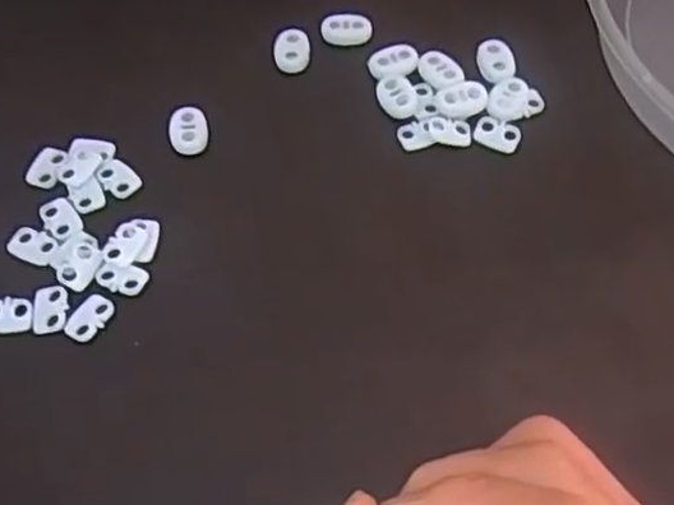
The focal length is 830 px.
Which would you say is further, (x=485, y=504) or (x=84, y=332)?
(x=84, y=332)

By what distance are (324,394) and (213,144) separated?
11.8cm

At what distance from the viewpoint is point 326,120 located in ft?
1.166

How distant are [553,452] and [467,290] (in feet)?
0.414

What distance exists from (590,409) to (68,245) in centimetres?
20.4

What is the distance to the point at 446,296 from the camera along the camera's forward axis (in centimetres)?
31.9

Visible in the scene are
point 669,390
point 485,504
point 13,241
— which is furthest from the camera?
point 13,241

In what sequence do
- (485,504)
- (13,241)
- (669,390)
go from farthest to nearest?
(13,241) > (669,390) > (485,504)

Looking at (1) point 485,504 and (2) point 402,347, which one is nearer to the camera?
(1) point 485,504

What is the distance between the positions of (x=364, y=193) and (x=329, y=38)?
0.080 metres

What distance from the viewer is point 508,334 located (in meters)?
0.307

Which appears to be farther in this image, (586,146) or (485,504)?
(586,146)

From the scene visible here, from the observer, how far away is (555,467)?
192 mm

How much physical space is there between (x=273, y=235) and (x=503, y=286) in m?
0.094

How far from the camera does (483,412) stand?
0.962 ft

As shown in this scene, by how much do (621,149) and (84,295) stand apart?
220mm

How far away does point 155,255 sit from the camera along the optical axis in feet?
1.057

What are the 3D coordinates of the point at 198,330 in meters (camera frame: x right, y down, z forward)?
(-0.052, 0.030, 0.314)

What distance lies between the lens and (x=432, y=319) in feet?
1.035

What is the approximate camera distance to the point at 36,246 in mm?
322

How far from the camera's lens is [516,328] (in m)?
0.308

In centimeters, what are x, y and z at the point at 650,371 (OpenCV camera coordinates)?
(11.1, 4.2, 29.1)

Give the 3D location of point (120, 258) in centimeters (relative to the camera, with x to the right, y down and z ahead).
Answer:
(-8.3, 0.2, 31.7)
